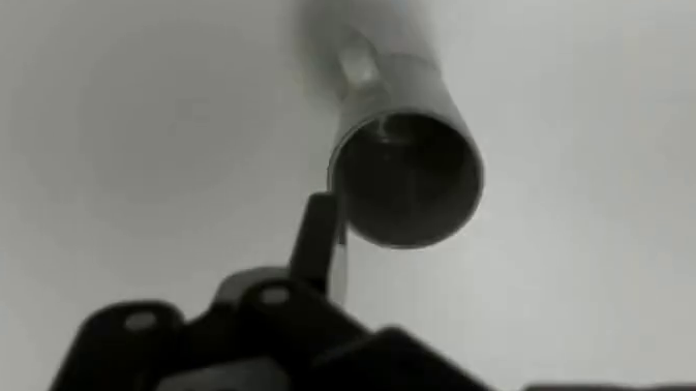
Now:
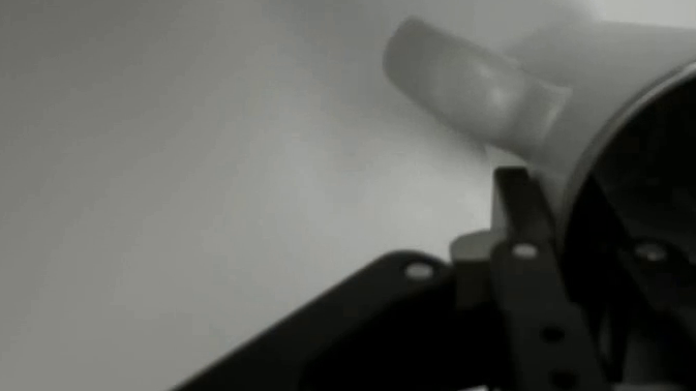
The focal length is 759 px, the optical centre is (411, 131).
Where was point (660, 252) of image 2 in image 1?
on the gripper
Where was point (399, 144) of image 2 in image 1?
hidden
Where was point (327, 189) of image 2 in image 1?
hidden
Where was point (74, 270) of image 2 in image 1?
[273, 198]
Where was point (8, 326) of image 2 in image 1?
[234, 211]
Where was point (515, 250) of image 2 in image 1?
on the gripper
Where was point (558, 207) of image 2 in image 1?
on the gripper
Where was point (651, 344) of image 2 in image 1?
on the gripper
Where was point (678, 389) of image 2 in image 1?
on the gripper
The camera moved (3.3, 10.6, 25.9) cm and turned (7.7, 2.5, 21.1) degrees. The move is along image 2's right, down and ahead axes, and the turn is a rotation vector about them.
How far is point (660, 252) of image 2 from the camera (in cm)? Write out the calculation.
In image 1: it moves with the camera, so can't triangulate
Depth ≈ 12.8 cm
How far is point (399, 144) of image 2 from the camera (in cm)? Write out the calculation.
In image 1: hidden, so can't triangulate
Depth ≈ 28.1 cm
